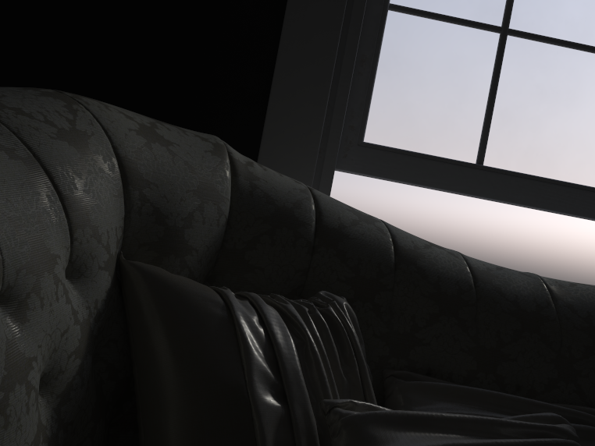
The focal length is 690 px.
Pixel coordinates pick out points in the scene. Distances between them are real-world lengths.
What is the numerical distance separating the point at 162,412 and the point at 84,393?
12 cm

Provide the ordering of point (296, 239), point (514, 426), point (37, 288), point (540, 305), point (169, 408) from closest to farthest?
point (37, 288) → point (169, 408) → point (514, 426) → point (296, 239) → point (540, 305)

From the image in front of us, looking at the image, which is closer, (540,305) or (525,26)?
(540,305)

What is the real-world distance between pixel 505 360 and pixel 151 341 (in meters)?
0.83

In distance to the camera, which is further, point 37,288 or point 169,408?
point 169,408

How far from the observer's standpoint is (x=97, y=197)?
1.15 m

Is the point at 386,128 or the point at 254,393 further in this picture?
the point at 386,128

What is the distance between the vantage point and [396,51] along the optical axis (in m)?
2.26

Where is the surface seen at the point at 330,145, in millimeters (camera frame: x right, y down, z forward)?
(104, -242, 2166)

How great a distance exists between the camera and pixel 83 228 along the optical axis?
3.58ft

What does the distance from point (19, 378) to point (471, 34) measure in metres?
1.86

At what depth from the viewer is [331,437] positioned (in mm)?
1111

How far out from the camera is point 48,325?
95 centimetres

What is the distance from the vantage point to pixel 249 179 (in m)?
1.56

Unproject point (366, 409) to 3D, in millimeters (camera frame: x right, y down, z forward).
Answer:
(119, 323, 1179)

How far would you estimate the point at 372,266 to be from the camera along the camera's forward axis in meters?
1.58

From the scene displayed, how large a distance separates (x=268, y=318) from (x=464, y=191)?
1.17 metres

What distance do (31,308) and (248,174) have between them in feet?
2.40

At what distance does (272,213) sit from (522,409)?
2.25 feet

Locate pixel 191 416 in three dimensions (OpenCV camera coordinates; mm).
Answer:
(-167, 306, 1089)

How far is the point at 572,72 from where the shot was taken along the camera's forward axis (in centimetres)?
227

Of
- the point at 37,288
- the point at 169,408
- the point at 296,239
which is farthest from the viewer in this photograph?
the point at 296,239

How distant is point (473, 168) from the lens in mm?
2230
